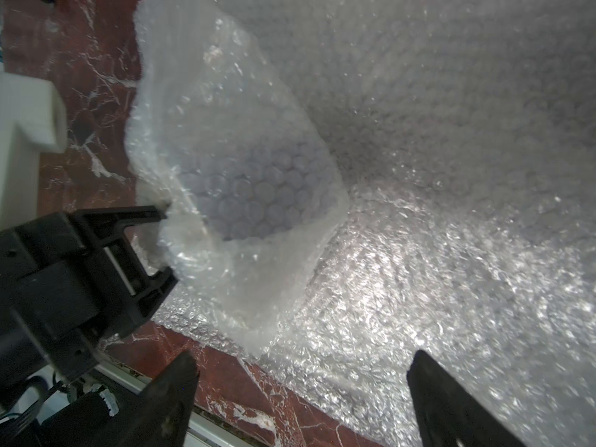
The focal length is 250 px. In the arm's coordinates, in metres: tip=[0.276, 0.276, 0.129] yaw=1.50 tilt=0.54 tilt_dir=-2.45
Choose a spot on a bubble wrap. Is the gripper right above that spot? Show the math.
Bubble wrap: at (487, 112)
Going straight down, the gripper lands at: (358, 277)
Error right in the picture ~ 0.078 m
Error up in the picture ~ 0.110 m
Picture right, in the arm's axes = (cos(yaw), sin(yaw)) = (cos(1.50), sin(1.50)) = (0.071, 0.997)
Picture up, in the arm's axes = (-sin(yaw), cos(yaw)) = (-0.997, 0.071)
Move = error right * picture right + error up * picture up = 0.078 * (0.071, 0.997) + 0.110 * (-0.997, 0.071) = (-0.104, 0.086) m
New position = tip + move = (0.276, 0.276) + (-0.104, 0.086) = (0.172, 0.362) m
Length of the move = sqrt((-0.104)**2 + 0.086**2) = 0.135 m
Lined up (within 0.02 m)? 0.135 >= 0.02, so no
